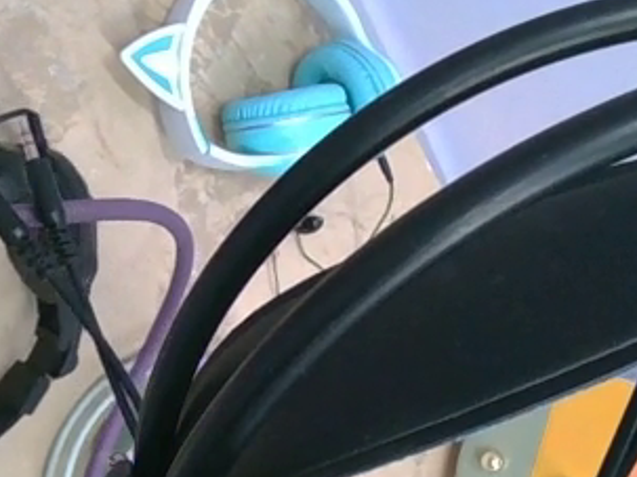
Q1. Find the distance between the spot at (465, 246) and the camera. Roughly is fine. Tell me briefly.
A1. About 0.12 meters from the camera.

Q2. Do you think the spot at (591, 206) or the spot at (43, 406) is closer to the camera? Tell me briefly.
A2. Should be the spot at (591, 206).

Q3. I need to know which is nearer the camera, the spot at (549, 227) or the spot at (413, 158). Tell me briefly.
A3. The spot at (549, 227) is closer to the camera.

Q4. Distance, the spot at (596, 337) to the spot at (43, 406)? Roughly is fine. Tell me briefly.
A4. Roughly 0.51 meters.

Q5. Looking at this photo, would you say the spot at (596, 337) is nearer to the camera than the spot at (366, 13)? Yes or no?
A5. yes

Q6. If you measured straight from the spot at (413, 158) to the spot at (366, 13) with a ruler, what would you get? Roughly is fine. Tell me briefly.
A6. It's about 0.14 meters.

